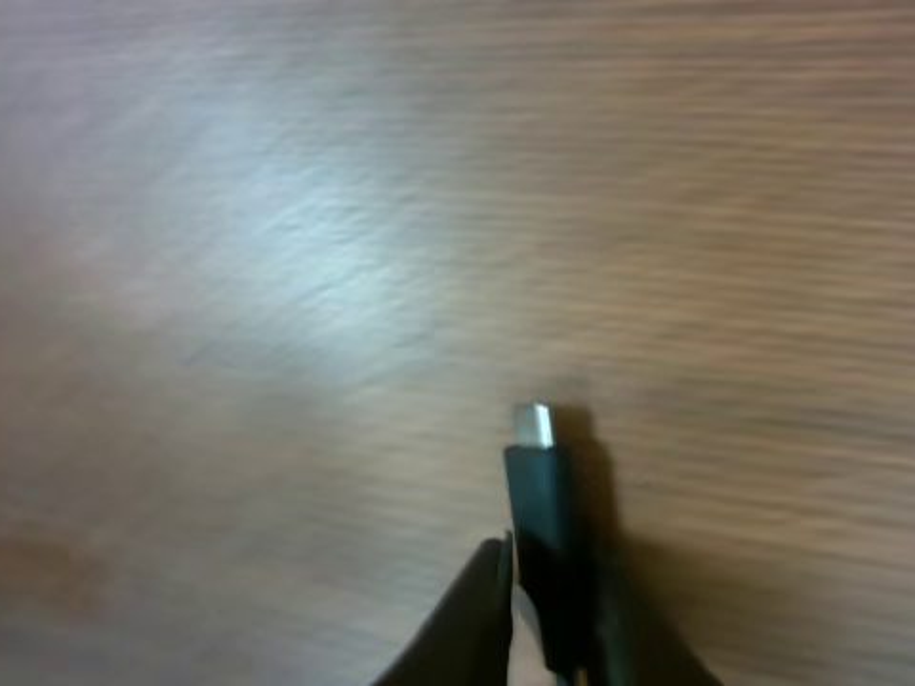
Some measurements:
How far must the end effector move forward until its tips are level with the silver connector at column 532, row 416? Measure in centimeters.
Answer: 1.3 cm
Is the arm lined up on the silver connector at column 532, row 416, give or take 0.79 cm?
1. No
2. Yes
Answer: 1
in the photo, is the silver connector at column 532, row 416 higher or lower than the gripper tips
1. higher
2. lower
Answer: 1
